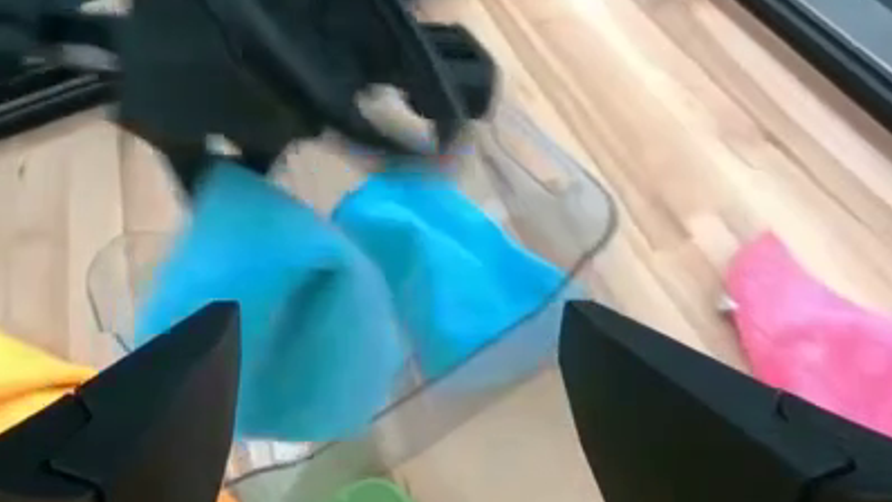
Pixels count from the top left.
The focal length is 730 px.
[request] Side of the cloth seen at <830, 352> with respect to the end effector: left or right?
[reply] Right
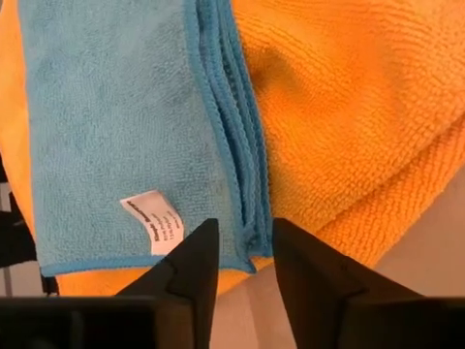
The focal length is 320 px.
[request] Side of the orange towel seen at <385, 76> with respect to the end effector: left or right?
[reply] Right
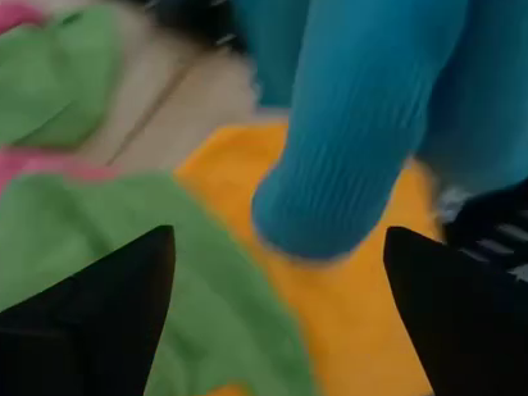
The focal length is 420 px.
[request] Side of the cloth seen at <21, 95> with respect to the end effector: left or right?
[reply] Left
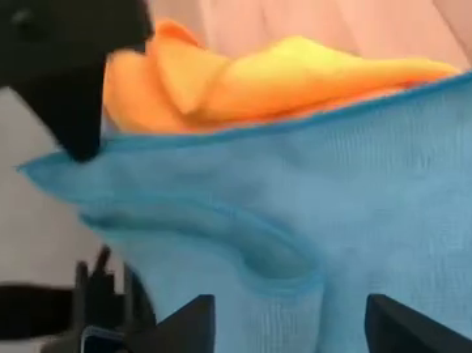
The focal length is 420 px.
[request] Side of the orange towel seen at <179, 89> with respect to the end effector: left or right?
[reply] Left
